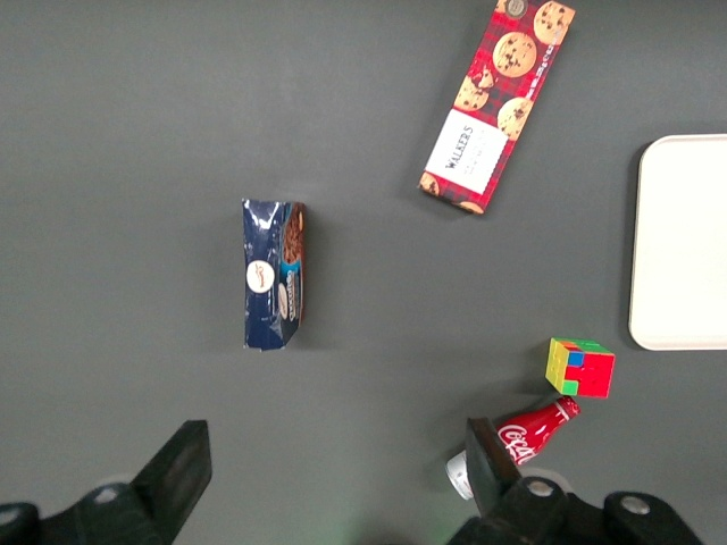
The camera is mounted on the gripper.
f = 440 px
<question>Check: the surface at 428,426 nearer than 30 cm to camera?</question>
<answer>no</answer>
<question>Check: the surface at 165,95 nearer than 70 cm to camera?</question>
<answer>yes</answer>
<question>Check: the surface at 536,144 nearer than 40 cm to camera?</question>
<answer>no</answer>
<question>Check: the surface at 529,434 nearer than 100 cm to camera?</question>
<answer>yes</answer>
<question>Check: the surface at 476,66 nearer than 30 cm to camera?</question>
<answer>no</answer>
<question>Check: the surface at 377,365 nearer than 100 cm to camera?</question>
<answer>yes</answer>
